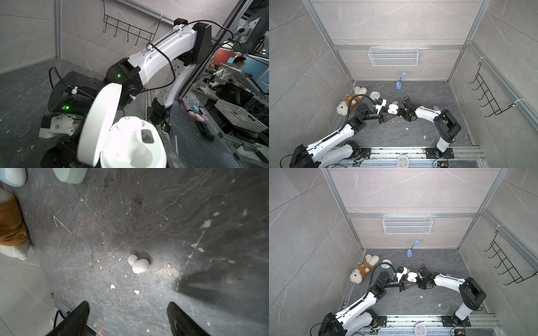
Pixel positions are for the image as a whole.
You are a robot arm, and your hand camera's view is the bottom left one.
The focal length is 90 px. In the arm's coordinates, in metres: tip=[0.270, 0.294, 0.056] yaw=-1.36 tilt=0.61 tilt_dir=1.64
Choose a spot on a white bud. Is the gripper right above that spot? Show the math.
White bud: pixel (138, 263)
Going straight down, the gripper lands at: (145, 282)
Offset right in the picture: about -0.005 m
Offset up in the picture: about 0.030 m
Picture right, in the arm's axes = (cos(yaw), sin(yaw)) = (cos(-1.36), sin(-1.36)) = (0.209, -0.978)
Picture up, in the arm's axes = (-sin(yaw), cos(yaw)) = (0.978, 0.209)
Move = offset right * picture right + offset up * picture up = -0.005 * (0.209, -0.978) + 0.030 * (0.978, 0.209) = (0.028, 0.011) m
Goal = tip + move = (0.270, 0.294) + (0.028, 0.011) = (0.298, 0.305) m
Distance to move = sqrt(0.028^2 + 0.011^2) = 0.030 m
Lined up (within 0.02 m)? 0.030 >= 0.02, so no
